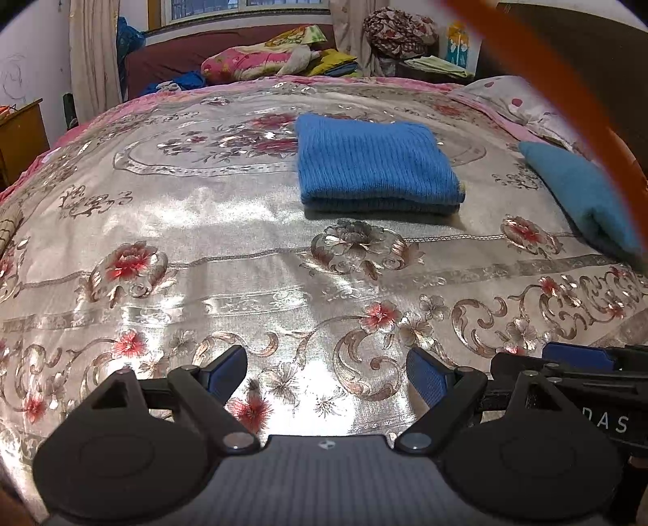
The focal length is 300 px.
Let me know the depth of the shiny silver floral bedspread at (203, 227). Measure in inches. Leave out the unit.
10.7

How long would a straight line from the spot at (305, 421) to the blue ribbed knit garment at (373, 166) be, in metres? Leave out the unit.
0.242

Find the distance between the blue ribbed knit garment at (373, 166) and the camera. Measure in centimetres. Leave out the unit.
28.7

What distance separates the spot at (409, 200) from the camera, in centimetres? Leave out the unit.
28.7

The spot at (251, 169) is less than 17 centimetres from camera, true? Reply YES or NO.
NO

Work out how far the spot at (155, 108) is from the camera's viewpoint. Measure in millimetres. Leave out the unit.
733

